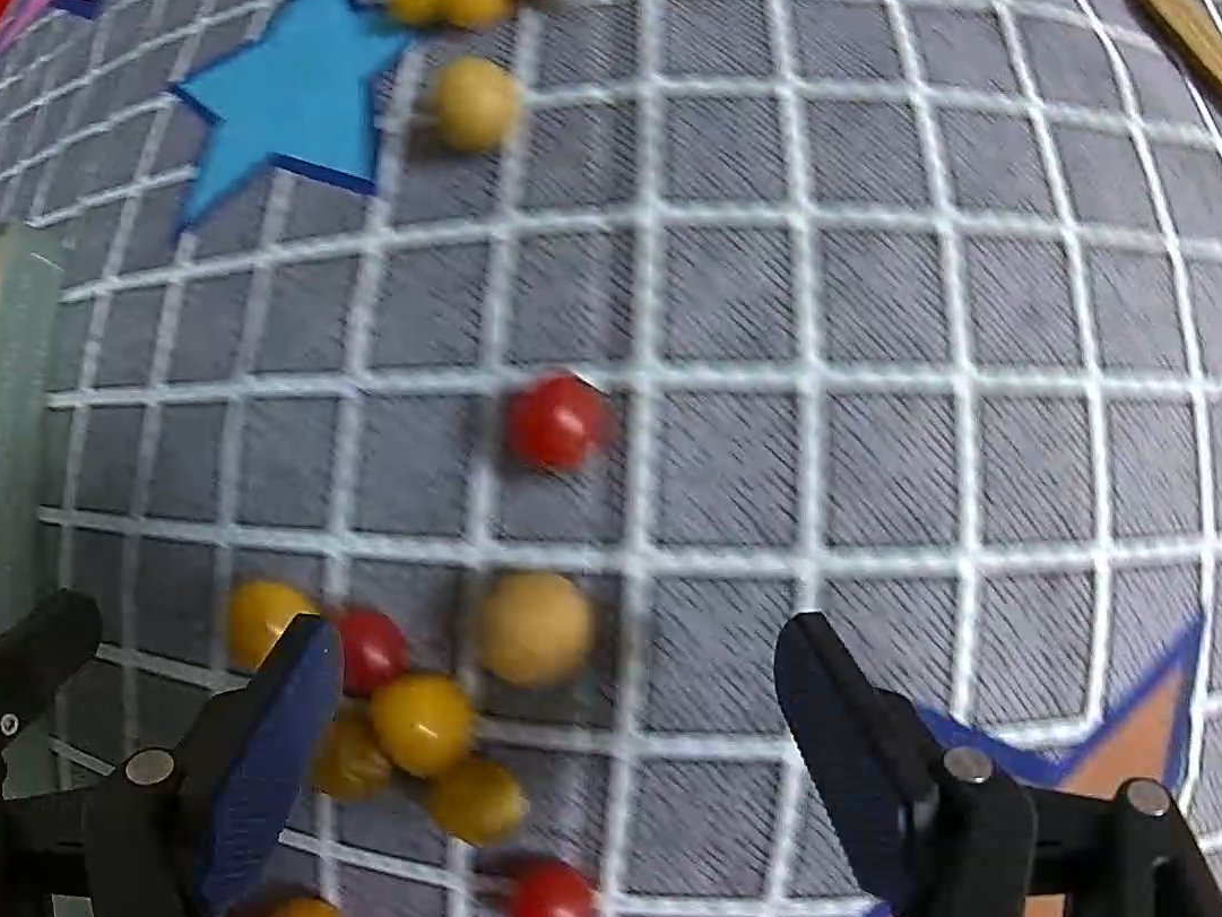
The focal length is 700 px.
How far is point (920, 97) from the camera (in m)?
0.16
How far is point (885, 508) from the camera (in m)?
0.15
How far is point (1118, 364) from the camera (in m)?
0.14
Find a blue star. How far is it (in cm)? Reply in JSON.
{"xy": [292, 97], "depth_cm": 21.2}
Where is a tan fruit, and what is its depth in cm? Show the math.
Pixel: (534, 626)
Endpoints: (471, 630), (596, 630)
Apparent span = 596 - 471 = 125 px
Physical span ~ 2.7 cm
Depth = focal length * physical span / apparent span = 700 * 2.7 / 125 = 15.1 cm
